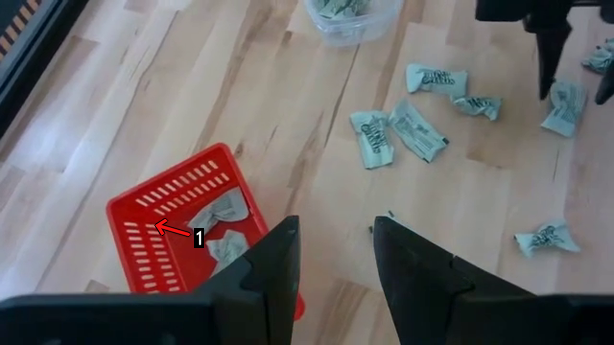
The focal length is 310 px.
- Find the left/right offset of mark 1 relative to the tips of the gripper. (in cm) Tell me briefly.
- The left-right offset of mark 1 with respect to the end effector is 15.6 centimetres left.
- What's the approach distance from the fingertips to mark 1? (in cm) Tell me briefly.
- The approach-axis offset between the TCP and mark 1 is 16.5 centimetres.
